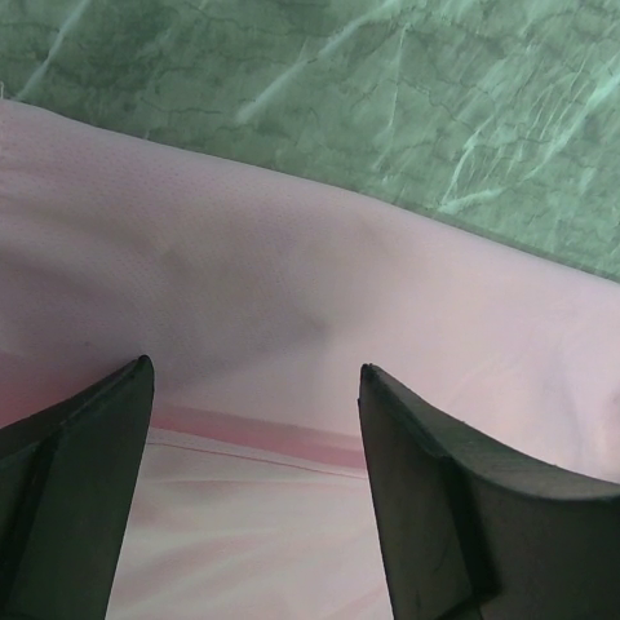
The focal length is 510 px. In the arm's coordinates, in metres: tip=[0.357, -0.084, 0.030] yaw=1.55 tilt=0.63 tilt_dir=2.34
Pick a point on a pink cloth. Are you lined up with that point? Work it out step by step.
Pink cloth: pixel (45, 248)
Spot straight below the gripper: (230, 344)
Error right in the picture ≈ -0.049 m
Error up in the picture ≈ 0.040 m
Picture right, in the arm's axes = (cos(yaw), sin(yaw)) = (cos(1.55), sin(1.55)) = (0.021, 1.000)
Picture up, in the arm's axes = (-sin(yaw), cos(yaw)) = (-1.000, 0.021)
Move = error right * picture right + error up * picture up = -0.049 * (0.021, 1.000) + 0.040 * (-1.000, 0.021) = (-0.041, -0.048) m
Goal = tip + move = (0.357, -0.084) + (-0.041, -0.048) = (0.316, -0.132) m
Length of the move = sqrt((-0.041)^2 + (-0.048)^2) = 0.063 m
Lined up (within 0.02 m)? 0.063 >= 0.02, so no
